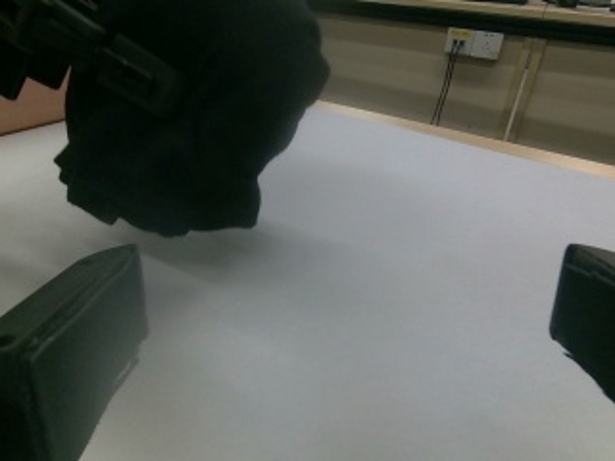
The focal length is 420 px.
**Question:** I'm wondering how far pixel 216,37 is from the cloth at 191,125. Report lengths in inches. Digits only.
**Answer:** 1.6

**Question:** I'm wondering how far pixel 425,321 is from pixel 460,362. Report lengths in inches. Digits only.
**Answer:** 1.1

**Question:** I'm wondering how far pixel 181,123 is from pixel 521,362. Report lengths in inches. Digits only.
**Answer:** 7.7

**Question:** I'm wondering how far pixel 437,162 is from pixel 402,425. Report lengths in inches. Digits only.
**Answer:** 11.3

**Question:** camera to the cloth at 191,125 longer than camera to pixel 402,425? Answer yes or no.
**Answer:** yes

**Question:** Give me the depth of pixel 460,362. Report lengths in inches. Digits only.
**Answer:** 7.6

**Question:** If I'm looking through this camera, how far away is pixel 216,37? Report lengths in inches. Digits only.
**Answer:** 7.4

